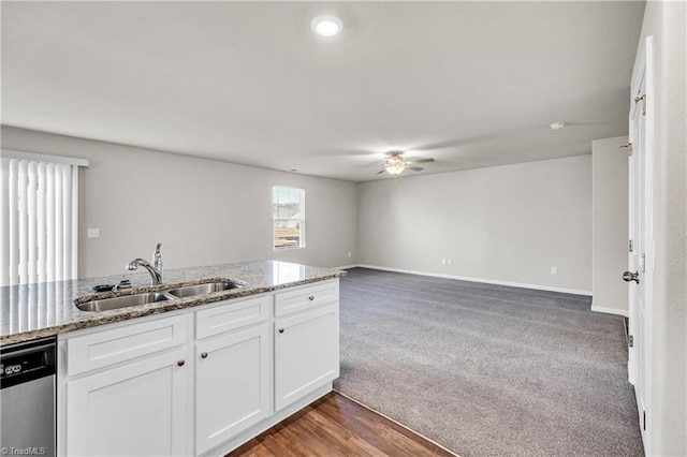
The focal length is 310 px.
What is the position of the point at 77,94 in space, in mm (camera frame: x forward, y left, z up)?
(2738, 2334, 1174)

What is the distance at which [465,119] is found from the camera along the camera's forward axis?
3416 mm

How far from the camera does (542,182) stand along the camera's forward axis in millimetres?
5742

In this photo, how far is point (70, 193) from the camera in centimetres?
407

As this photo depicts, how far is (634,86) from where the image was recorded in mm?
2152

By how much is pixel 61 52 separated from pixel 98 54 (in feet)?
0.72

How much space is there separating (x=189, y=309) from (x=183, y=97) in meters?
2.11

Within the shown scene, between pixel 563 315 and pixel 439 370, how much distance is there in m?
2.64

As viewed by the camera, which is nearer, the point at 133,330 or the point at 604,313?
the point at 133,330

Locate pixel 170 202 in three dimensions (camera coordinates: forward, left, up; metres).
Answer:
(5.11, 2.84, 0.43)

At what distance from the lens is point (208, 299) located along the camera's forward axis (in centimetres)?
164

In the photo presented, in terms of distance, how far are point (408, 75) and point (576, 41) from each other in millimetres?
1067

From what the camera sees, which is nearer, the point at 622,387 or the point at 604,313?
the point at 622,387

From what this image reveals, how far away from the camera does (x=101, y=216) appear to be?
4387 mm

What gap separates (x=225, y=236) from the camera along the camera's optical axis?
19.3 ft

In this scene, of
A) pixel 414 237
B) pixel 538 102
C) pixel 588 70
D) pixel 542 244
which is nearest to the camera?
pixel 588 70

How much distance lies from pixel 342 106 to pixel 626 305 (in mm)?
4579

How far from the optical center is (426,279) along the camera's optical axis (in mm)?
6867

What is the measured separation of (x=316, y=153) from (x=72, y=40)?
3.42 m

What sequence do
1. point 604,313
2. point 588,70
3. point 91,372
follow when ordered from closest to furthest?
point 91,372 → point 588,70 → point 604,313

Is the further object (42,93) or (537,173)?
(537,173)

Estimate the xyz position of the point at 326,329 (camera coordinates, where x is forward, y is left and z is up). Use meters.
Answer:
(2.32, 0.12, -0.76)

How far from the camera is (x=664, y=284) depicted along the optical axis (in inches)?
44.1
